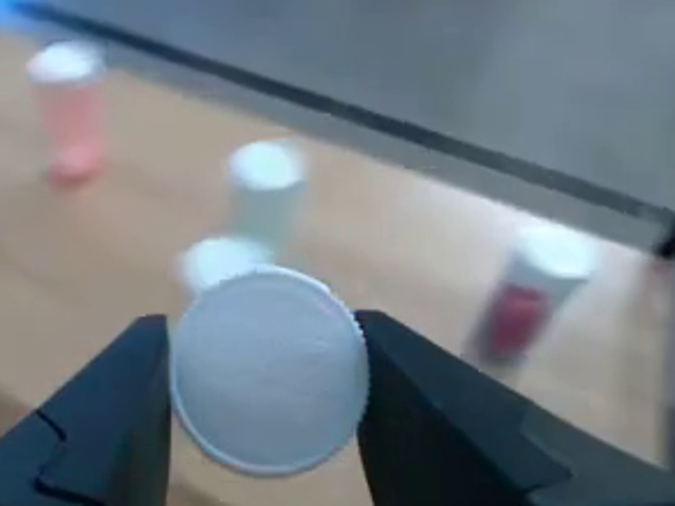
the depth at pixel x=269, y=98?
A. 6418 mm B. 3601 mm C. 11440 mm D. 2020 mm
D
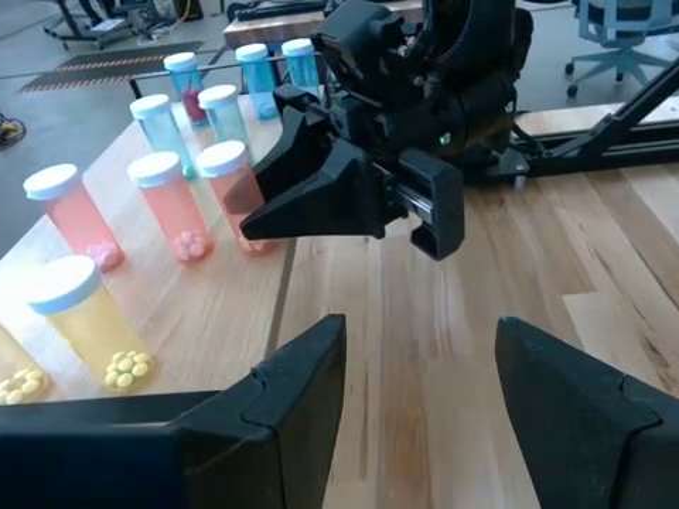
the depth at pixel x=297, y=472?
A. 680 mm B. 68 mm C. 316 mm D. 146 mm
B
